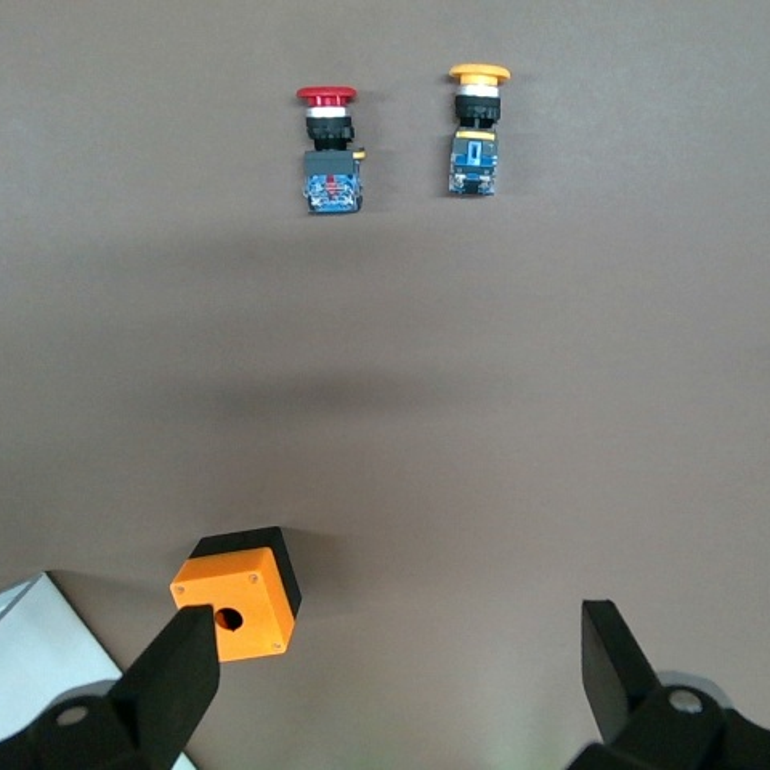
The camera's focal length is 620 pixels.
Question: How far left or right of the fingertips is the orange box at 238,573? Roughly is fine.
Answer: 14 cm left

Question: Compute the depth of the orange box at 238,573 in camera coordinates. Roughly is fine.
Answer: 46 cm

